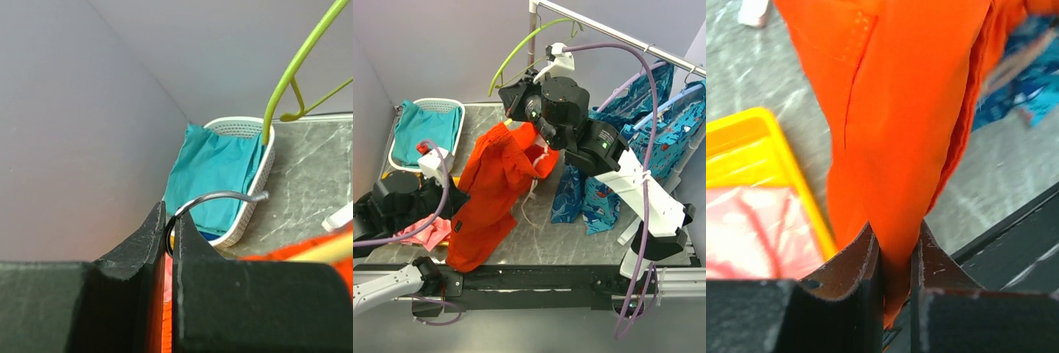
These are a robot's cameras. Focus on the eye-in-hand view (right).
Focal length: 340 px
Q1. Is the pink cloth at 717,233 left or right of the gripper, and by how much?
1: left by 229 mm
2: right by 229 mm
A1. 1

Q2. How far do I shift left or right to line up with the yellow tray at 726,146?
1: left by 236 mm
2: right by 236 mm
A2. 1

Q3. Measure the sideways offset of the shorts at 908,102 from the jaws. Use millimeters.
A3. Right by 4 mm

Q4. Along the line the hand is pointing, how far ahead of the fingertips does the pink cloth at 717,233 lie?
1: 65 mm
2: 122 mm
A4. 2

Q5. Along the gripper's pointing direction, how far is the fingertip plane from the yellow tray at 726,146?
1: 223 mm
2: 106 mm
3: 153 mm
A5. 1

